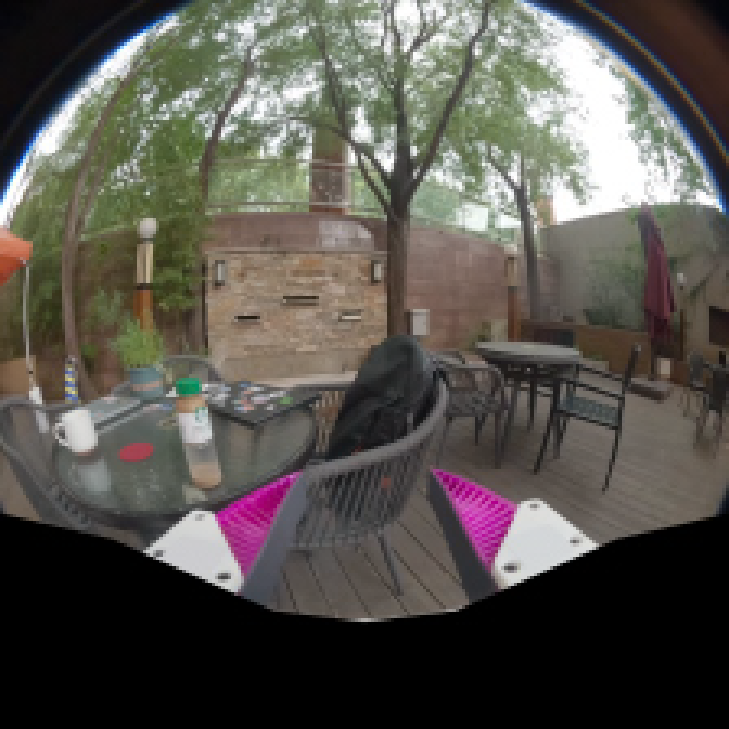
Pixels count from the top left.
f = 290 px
does the upright plastic bottle near (196,434) sit further than 0.1 m away from the lens -> Yes.
does the spot at pixel (486,288) sit further than 3.2 m away from the lens -> Yes.
does the spot at pixel (437,278) sit further than 2 m away from the lens -> Yes.
